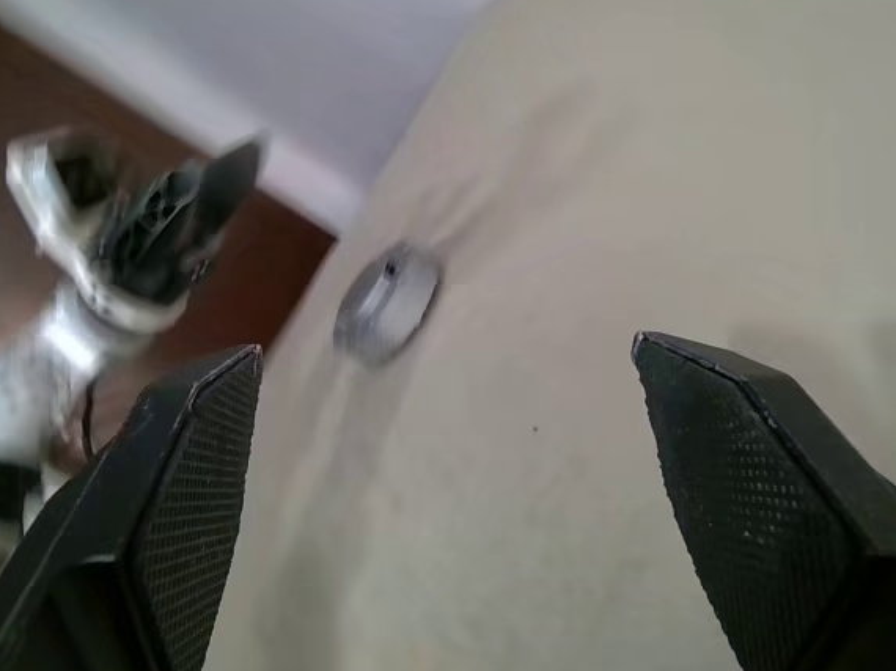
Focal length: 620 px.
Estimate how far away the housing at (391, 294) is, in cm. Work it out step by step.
Actual size ≈ 9.3 cm
Edges: (354, 356), (421, 247)
Size in the image = √((421 − 354)² + (356 − 247)²) = 128 px
Depth = focal length × actual size / size in the image = 620 × 9.3 / 128 = 45.0 cm
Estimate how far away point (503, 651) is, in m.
0.22
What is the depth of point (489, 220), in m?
0.43
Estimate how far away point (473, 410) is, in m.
0.32
